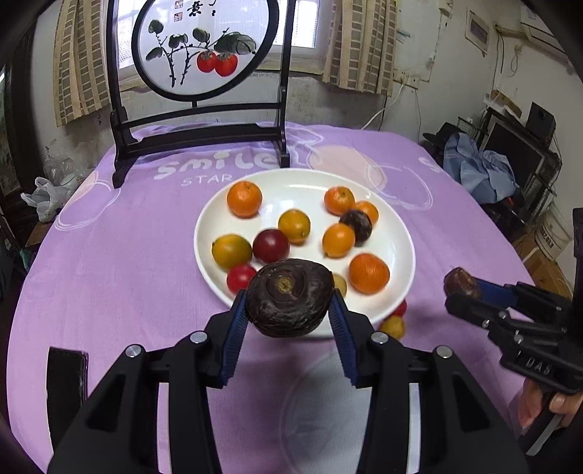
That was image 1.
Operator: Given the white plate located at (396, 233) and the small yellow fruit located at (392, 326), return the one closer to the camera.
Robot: The small yellow fruit.
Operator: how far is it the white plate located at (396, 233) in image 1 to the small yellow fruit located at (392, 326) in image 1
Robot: 13.0 cm.
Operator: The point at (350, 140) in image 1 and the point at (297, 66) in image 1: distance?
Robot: 61.8 cm.
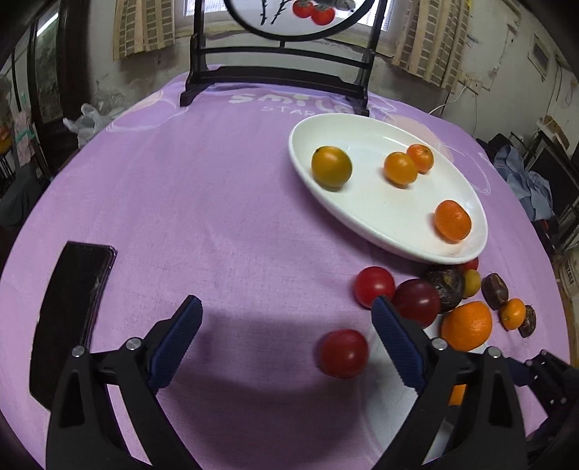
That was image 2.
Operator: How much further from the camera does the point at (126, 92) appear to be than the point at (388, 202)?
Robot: 58.3 cm.
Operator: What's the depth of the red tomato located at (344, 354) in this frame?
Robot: 10.8 cm.
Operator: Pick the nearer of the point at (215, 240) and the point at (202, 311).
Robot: The point at (202, 311).
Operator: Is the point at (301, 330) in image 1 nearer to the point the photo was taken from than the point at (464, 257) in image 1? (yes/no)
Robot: Yes.
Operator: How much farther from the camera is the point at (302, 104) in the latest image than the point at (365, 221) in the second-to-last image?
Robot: 9.5 cm.
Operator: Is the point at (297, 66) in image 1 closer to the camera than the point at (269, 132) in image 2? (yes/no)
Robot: No.
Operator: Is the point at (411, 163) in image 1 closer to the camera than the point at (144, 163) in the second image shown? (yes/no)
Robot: No.
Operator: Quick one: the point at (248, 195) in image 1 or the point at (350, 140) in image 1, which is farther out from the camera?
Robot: The point at (350, 140) in image 1.
